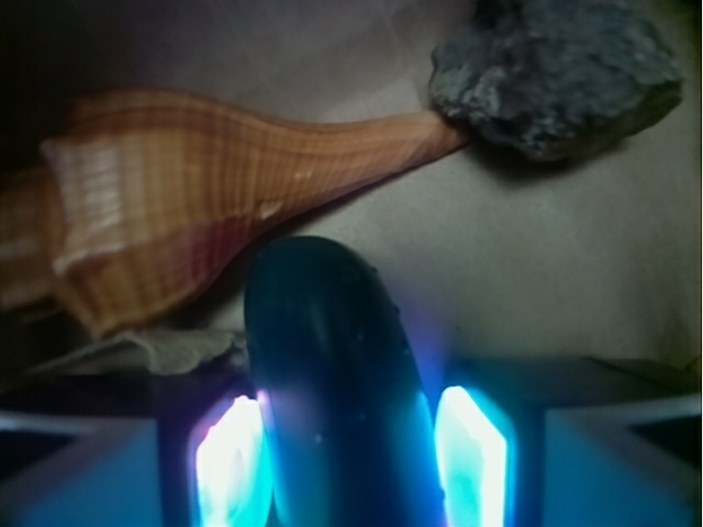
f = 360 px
Q: Any grey rock in view?
A: yes
Q: distance the point at 224,75 and the point at 624,183
Report lengths in cm. Just the number.
A: 7.4
